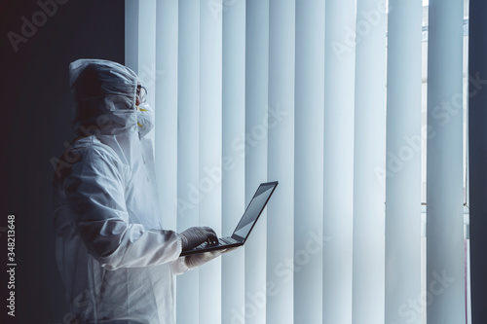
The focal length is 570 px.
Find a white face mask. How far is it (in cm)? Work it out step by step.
Position in the image: (144, 119)
Edges: (143, 136), (145, 102)
Size in the image = sqrt((145 - 143)**2 + (136 - 102)**2) = 34 px
Real size ~ 12.7 cm
Distance = focal length * real size / size in the image = 570 * 12.7 / 34 = 212.9 cm
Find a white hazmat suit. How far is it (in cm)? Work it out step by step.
Position in the image: (113, 207)
Edges: (97, 61), (125, 322)
Size in the image = sqrt((125 - 97)**2 + (322 - 61)**2) = 262 px
Real size ~ 87.3 cm
Distance = focal length * real size / size in the image = 570 * 87.3 / 262 = 189.9 cm
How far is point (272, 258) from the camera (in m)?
2.18
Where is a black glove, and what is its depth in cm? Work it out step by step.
Position in the image: (198, 237)
Edges: (182, 240), (215, 234)
Size in the image = sqrt((215 - 182)**2 + (240 - 234)**2) = 34 px
Real size ~ 11.2 cm
Distance = focal length * real size / size in the image = 570 * 11.2 / 34 = 187.8 cm
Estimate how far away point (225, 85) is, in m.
2.31
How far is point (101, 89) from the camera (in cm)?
190.7
